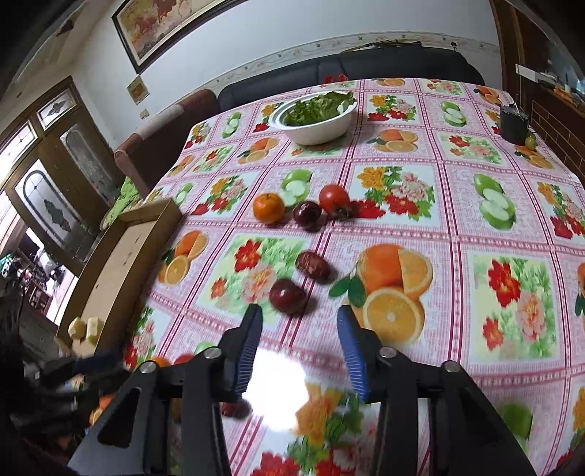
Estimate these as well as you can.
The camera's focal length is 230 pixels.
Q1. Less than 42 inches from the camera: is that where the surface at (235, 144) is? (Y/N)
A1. Y

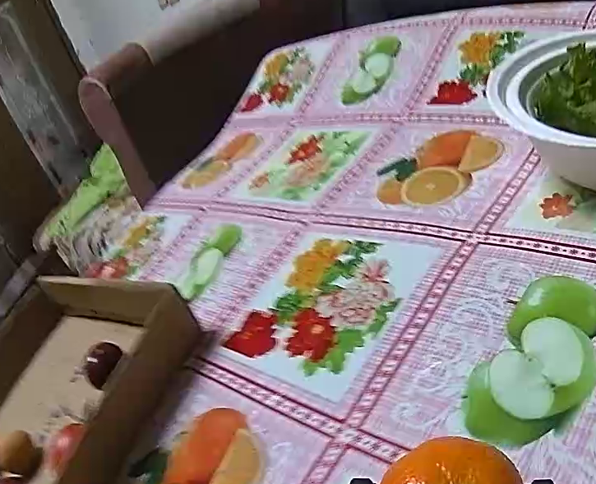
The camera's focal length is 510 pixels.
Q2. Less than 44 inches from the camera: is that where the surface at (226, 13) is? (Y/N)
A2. N

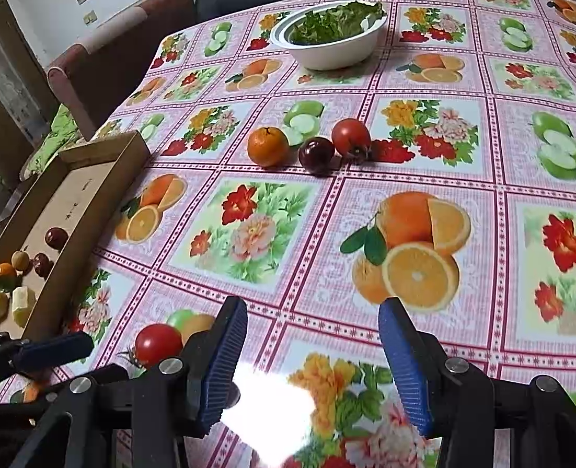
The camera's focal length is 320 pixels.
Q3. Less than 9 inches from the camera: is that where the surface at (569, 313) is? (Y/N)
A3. Y

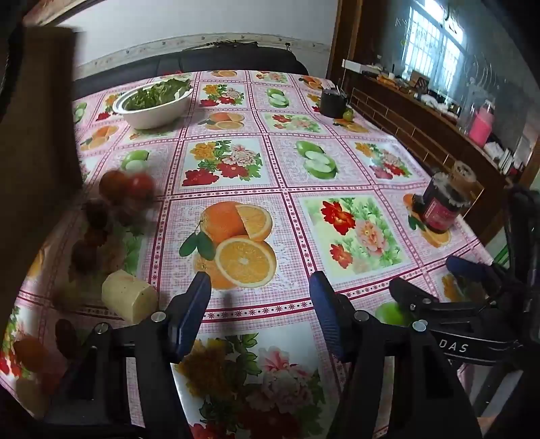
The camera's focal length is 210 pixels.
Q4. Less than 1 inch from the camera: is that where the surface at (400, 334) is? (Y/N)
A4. N

